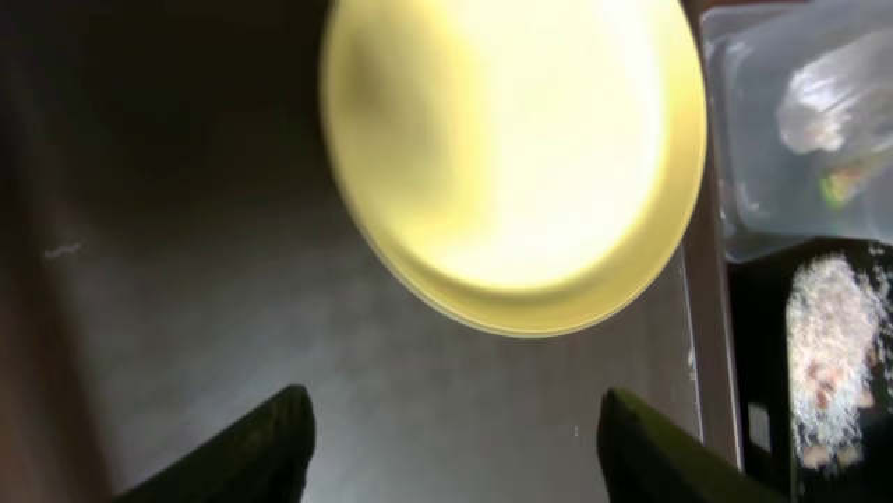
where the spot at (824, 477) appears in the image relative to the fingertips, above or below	below
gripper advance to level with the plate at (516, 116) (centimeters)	14.7
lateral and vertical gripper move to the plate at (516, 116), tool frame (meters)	right by 0.032; up by 0.036
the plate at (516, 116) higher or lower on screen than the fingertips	higher
